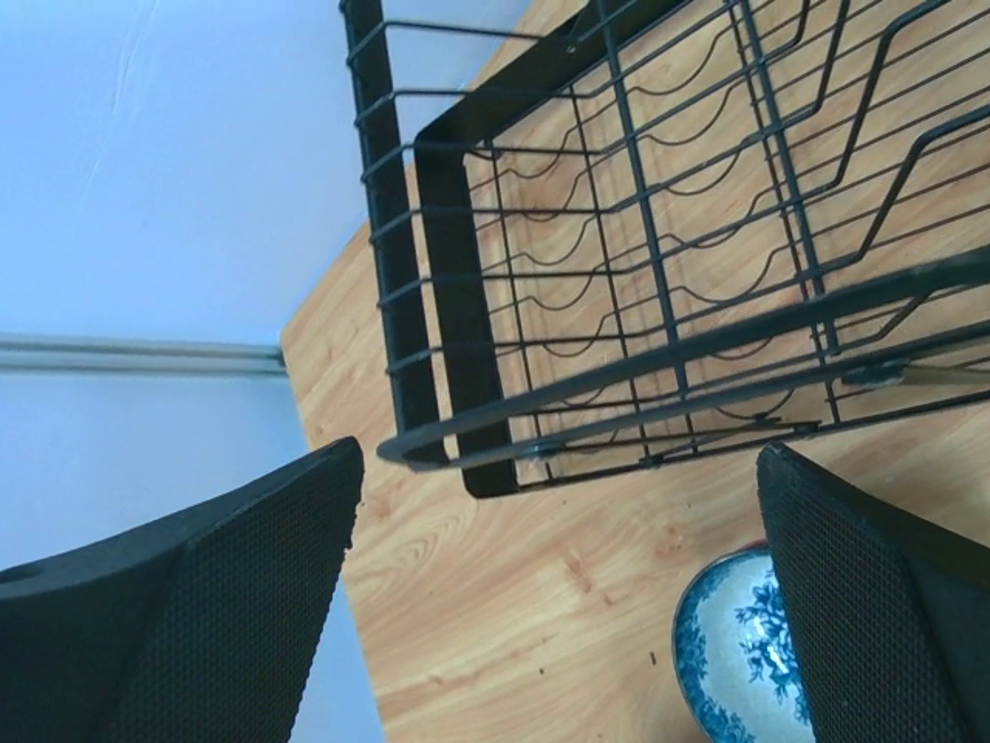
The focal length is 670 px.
[INFO] the blue flowered bowl at pixel (733, 658) lateral displacement (inches): 3.2 right
[INFO] the dish rack at pixel (766, 220) left/right from fingers (inches): 4.5 right
[INFO] distance from camera to the blue flowered bowl at pixel (733, 658) (inches): 13.2
